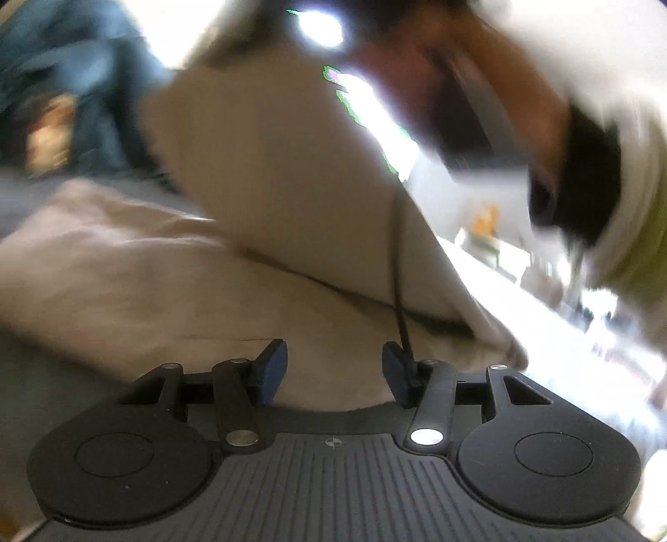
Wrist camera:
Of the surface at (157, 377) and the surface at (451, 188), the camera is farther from the surface at (451, 188).
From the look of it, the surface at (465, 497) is 0.042 metres from the camera.
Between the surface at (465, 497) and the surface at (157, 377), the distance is 0.085 metres.
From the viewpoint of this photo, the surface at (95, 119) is 0.378 metres away.
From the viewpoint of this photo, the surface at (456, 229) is 2.407 metres away.
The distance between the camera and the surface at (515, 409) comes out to 0.064 metres.
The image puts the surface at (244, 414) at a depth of 0.068 metres.
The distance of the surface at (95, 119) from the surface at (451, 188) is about 2.396 metres.
